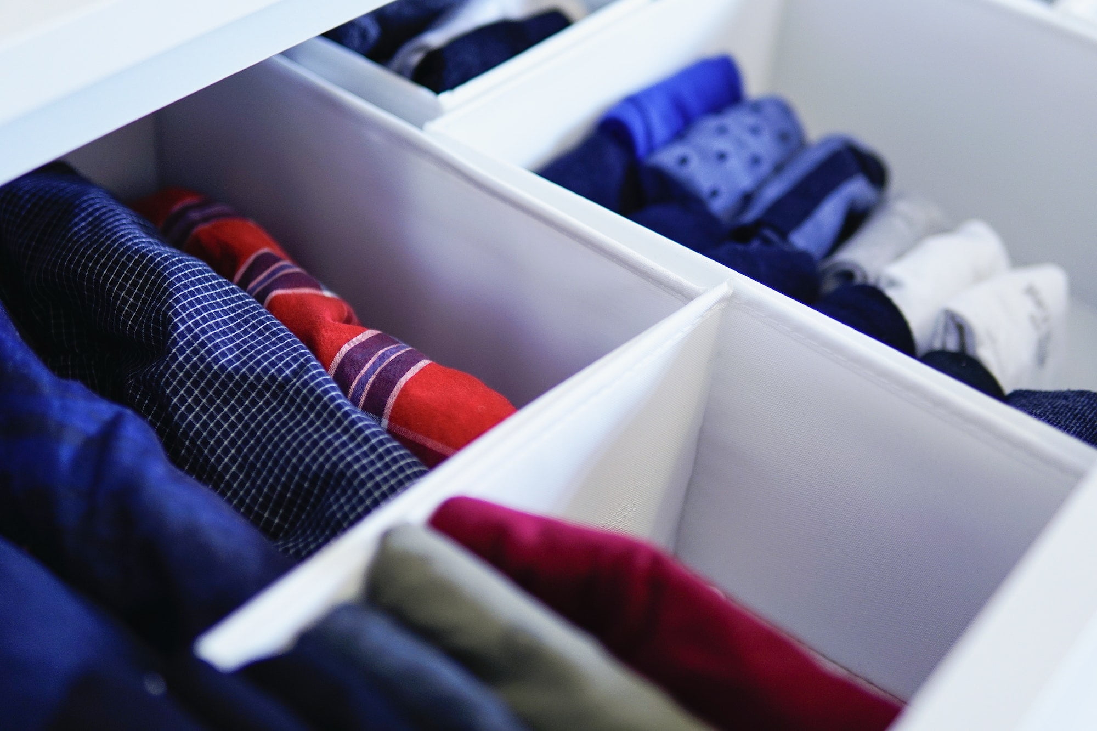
the blue rolled sock @ (725, 156) est. width (inches): 2
the navy sock @ (484, 50) depth (from camera) (inches): 32
the white sock @ (1009, 325) observed depth (inches): 30
